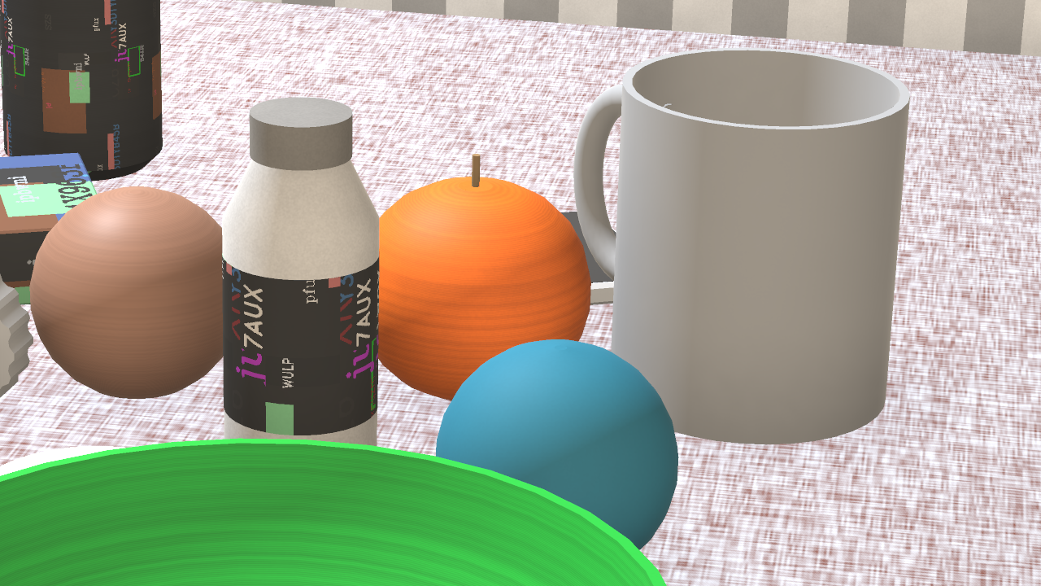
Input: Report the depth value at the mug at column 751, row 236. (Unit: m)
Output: About 0.840 m
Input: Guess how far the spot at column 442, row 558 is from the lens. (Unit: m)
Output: About 0.699 m
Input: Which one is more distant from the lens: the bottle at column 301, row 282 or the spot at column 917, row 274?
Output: The spot at column 917, row 274
